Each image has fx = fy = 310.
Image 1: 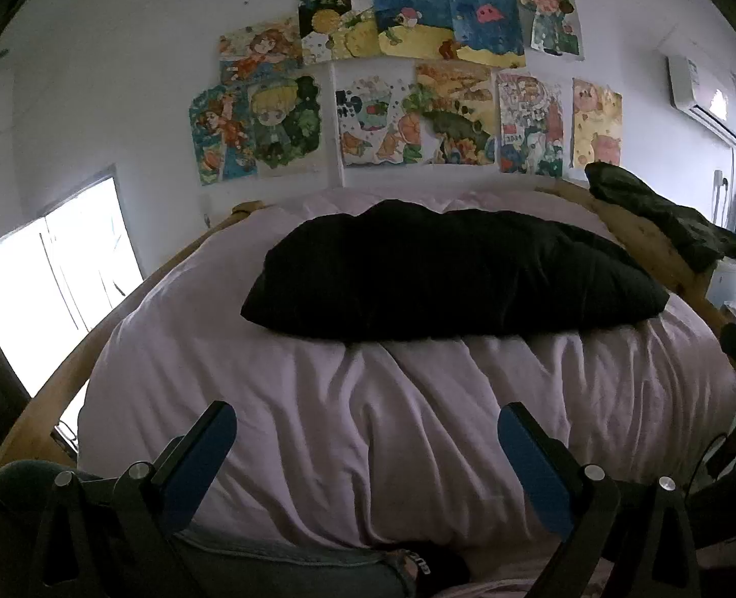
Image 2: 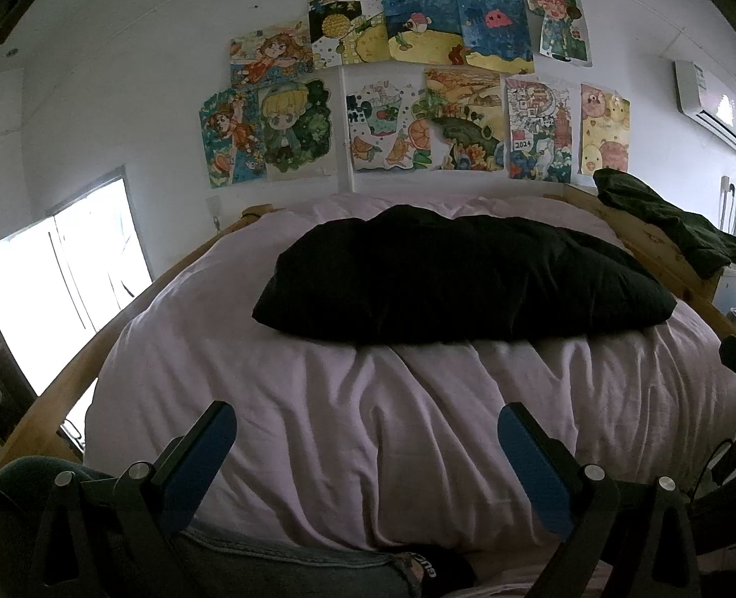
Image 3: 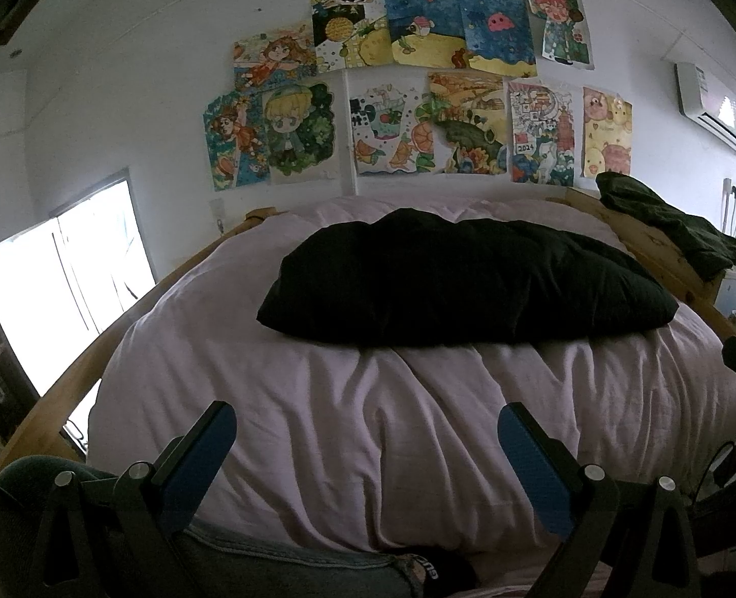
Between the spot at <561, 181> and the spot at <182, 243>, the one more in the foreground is the spot at <561, 181>.
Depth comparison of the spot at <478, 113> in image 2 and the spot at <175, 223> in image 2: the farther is the spot at <175, 223> in image 2.
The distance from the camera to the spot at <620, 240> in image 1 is 545 mm.
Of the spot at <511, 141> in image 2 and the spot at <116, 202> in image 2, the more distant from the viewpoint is the spot at <116, 202> in image 2.
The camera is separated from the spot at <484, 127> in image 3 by 806 mm.
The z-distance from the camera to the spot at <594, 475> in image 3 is 58 mm.
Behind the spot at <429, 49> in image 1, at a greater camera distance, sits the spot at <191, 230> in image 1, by 365 mm.
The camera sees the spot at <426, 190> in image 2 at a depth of 962 mm.
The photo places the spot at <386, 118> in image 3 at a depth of 819 mm.
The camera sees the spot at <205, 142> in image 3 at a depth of 845 mm.
